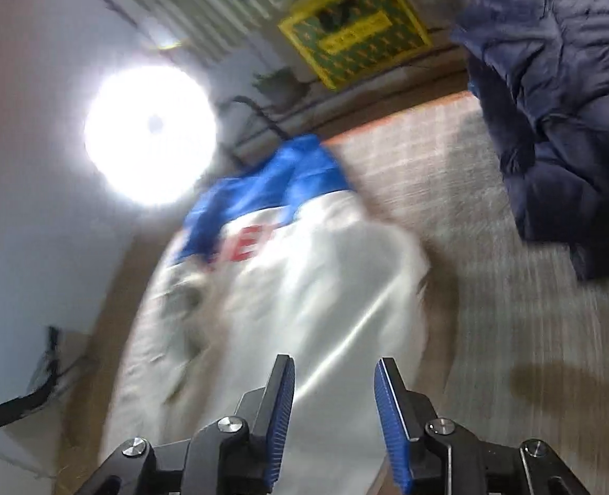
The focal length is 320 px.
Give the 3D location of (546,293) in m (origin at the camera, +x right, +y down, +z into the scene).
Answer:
(0.162, 0.027, 0.175)

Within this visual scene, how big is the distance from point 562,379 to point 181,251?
1.620ft

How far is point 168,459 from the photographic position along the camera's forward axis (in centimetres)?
6.6

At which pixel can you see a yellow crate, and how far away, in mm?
[350,25], 713 mm

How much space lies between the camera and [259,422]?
3.12 inches

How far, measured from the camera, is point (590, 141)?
0.097 m

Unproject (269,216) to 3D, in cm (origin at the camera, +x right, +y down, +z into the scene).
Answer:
(-4.8, -4.3, 44.6)

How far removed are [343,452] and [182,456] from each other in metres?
0.149

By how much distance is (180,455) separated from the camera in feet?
0.224

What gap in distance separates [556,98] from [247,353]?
0.309m

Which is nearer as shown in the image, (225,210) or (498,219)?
(498,219)

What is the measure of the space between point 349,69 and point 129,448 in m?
0.953

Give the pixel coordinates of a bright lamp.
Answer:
(148,140)

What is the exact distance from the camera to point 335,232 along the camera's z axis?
0.289 m

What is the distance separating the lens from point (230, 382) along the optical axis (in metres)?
0.295

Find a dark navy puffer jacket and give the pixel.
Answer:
[603,136]

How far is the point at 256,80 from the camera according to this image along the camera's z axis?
1.028 metres

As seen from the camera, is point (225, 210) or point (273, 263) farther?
point (225, 210)

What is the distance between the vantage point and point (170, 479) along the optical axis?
0.062m

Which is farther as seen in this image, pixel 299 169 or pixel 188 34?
pixel 188 34
